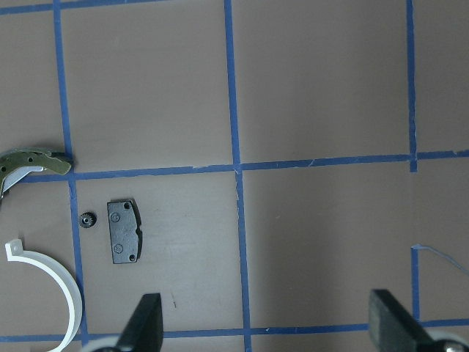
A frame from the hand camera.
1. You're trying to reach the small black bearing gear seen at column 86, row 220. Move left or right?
Left
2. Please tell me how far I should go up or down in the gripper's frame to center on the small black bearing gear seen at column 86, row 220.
Down by 1.6 in
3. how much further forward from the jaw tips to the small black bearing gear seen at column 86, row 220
About 12.6 in
